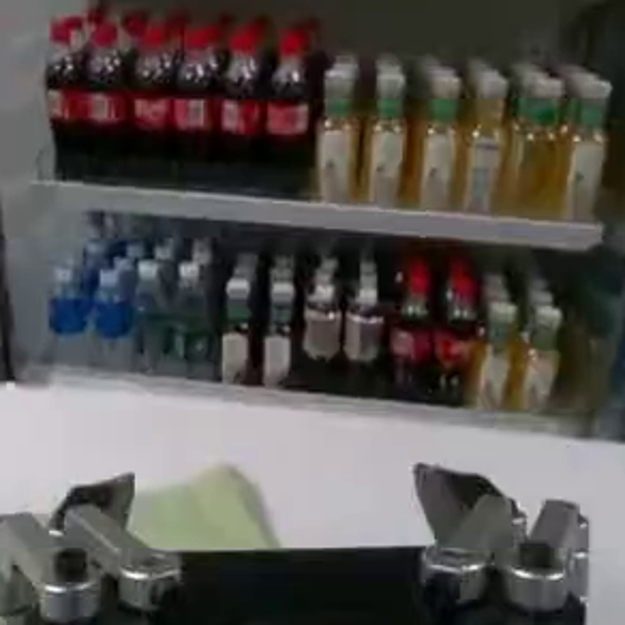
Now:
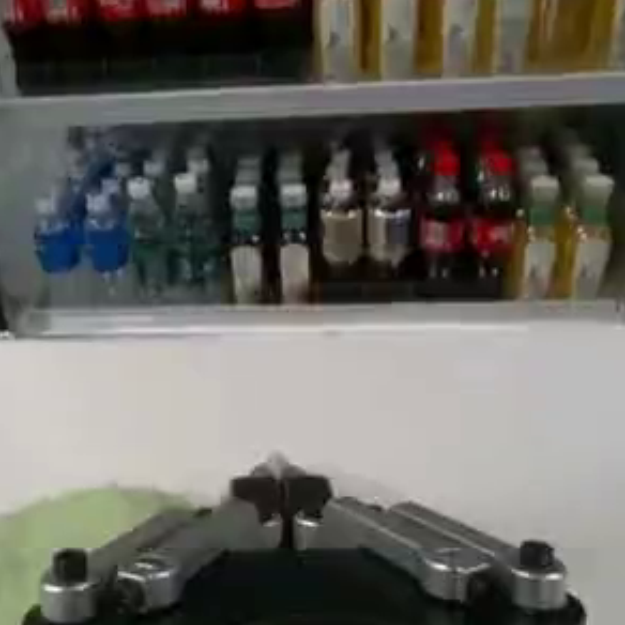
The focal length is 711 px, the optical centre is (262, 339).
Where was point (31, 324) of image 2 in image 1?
[31, 378]
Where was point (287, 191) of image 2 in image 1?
[278, 288]
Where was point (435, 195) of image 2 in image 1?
[406, 308]
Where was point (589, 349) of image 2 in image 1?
[451, 443]
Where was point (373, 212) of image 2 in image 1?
[351, 316]
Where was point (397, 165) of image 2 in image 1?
[376, 278]
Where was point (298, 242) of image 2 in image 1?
[282, 334]
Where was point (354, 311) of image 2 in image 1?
[325, 401]
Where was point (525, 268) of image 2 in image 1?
[481, 381]
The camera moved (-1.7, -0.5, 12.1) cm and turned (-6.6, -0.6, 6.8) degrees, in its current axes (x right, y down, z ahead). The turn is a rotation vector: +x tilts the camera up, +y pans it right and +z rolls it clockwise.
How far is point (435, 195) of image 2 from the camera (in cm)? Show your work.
Match in image 1: (406, 308)
Lens distortion: small
Without the rotation = (406, 308) rotated by (6.6, 0.6, -6.8) degrees = (406, 208)
Shift in x = 406 - 435 = -29 px
Pixels from centre = 406 - 262 = 144 px
Depth = (focal length * move right - pixels from centre * move ahead) / shift = (711 * (-1.7) - 144 * 12.1) / (-29) = (-1208.7 - 1742.4) / (-29) = -2951.1 / (-29) = 101.8 cm
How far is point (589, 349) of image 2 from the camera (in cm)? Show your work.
Match in image 1: (451, 443)
Lens distortion: small
Without the rotation = (451, 443) rotated by (6.6, 0.6, -6.8) degrees = (463, 337)
Shift in x = 463 - 589 = -126 px
Pixels from centre = 463 - 262 = 201 px
Depth = (focal length * move right - pixels from centre * move ahead) / shift = (711 * (-1.7) - 201 * 12.1) / (-126) = (-1208.7 - 2432.1) / (-126) = -3640.8 / (-126) = 28.9 cm
